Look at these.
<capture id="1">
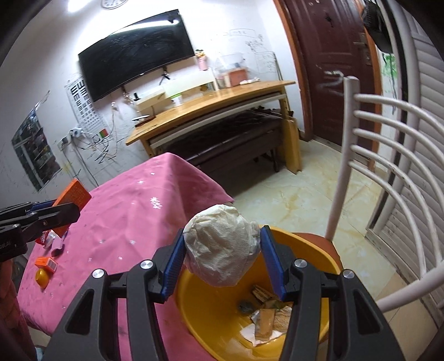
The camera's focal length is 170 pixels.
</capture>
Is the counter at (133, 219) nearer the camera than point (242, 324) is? Yes.
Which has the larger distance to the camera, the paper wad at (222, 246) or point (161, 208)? point (161, 208)
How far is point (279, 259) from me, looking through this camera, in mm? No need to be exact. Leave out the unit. 80
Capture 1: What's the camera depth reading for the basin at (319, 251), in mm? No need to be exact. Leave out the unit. 213
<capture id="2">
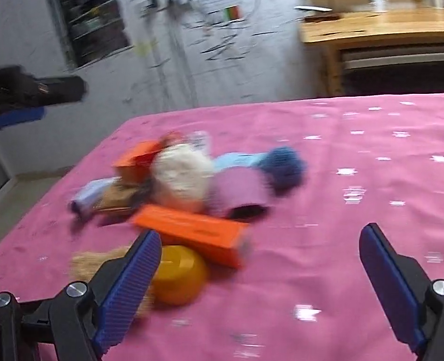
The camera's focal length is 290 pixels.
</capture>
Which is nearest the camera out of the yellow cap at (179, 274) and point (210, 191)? yellow cap at (179, 274)
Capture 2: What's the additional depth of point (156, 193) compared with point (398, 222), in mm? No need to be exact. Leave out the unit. 80
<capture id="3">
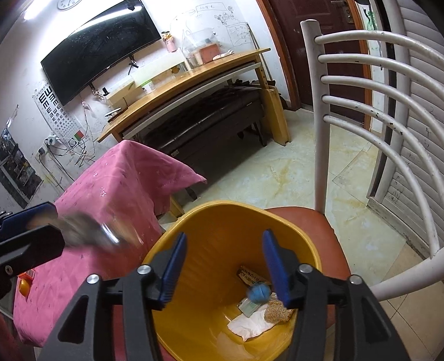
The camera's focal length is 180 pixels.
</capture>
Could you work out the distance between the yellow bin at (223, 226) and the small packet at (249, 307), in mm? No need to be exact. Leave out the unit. 205
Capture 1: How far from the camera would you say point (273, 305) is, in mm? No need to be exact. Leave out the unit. 336
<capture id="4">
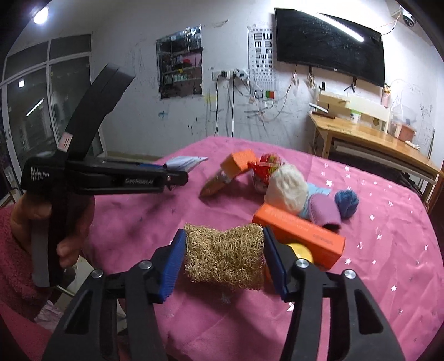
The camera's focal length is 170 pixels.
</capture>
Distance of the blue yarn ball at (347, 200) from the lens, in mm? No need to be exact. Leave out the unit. 168
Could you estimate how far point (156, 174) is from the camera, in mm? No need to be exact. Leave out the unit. 127
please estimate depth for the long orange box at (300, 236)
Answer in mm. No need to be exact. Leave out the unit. 132
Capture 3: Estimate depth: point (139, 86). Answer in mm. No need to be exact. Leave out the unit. 1219
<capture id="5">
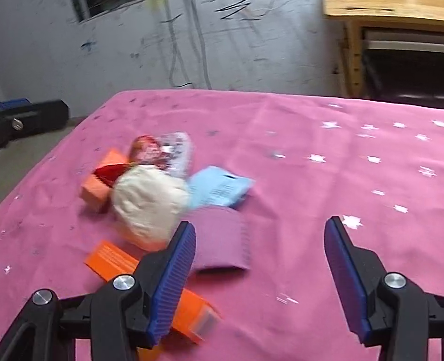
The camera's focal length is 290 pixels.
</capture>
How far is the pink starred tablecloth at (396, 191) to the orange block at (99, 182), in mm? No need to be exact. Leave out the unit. 246
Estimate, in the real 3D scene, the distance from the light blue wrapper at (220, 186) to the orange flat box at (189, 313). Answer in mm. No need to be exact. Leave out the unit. 106
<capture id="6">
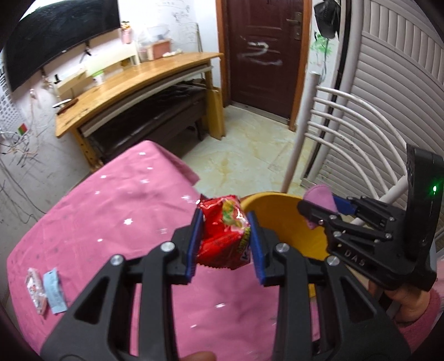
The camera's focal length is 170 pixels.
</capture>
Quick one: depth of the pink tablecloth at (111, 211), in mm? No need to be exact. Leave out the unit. 215
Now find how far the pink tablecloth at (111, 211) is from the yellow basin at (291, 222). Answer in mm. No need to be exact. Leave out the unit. 390
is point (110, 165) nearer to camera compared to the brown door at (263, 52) Yes.
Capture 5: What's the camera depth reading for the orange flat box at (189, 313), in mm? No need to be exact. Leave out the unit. 141
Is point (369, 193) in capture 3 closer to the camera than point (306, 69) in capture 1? Yes.
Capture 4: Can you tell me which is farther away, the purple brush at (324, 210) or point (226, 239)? purple brush at (324, 210)
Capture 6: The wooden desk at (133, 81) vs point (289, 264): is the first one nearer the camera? No.
